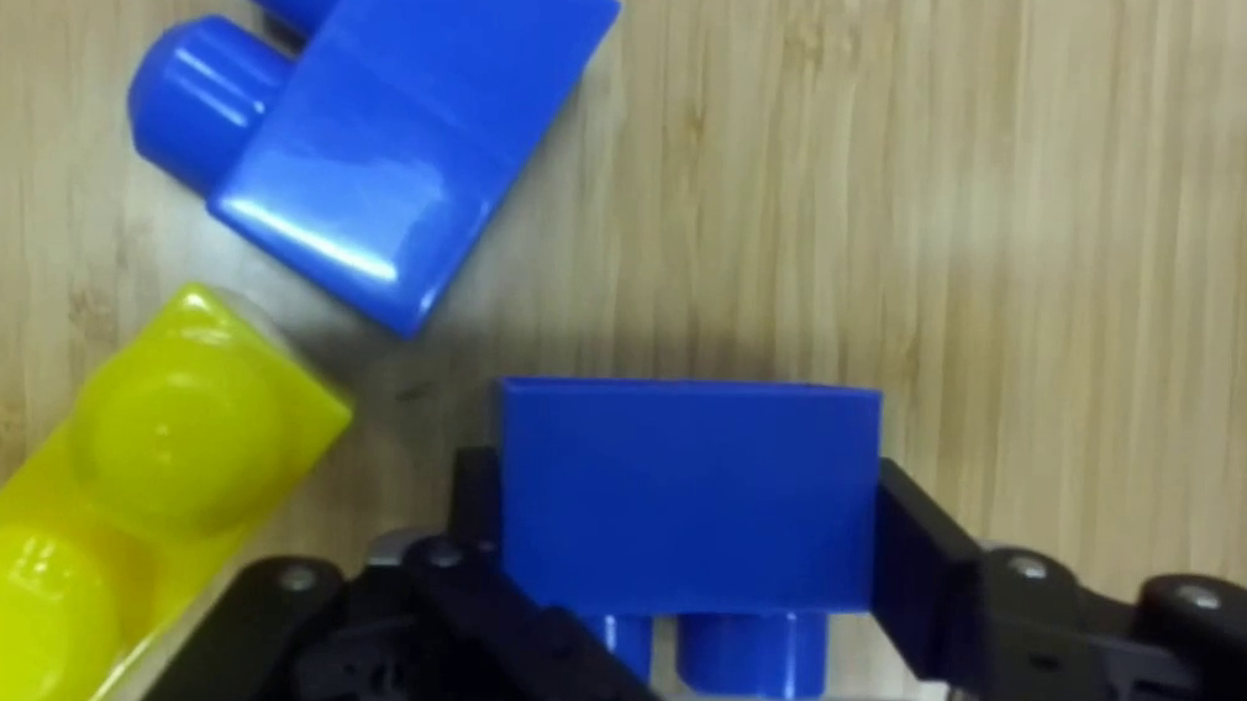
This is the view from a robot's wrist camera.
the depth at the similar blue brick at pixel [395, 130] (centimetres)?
13.7 centimetres.
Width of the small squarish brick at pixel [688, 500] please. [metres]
0.060 metres.
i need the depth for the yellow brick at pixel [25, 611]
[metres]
0.113 metres.
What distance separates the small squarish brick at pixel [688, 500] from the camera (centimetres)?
13.9 centimetres.
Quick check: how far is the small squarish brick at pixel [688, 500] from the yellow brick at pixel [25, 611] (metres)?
0.092 metres.
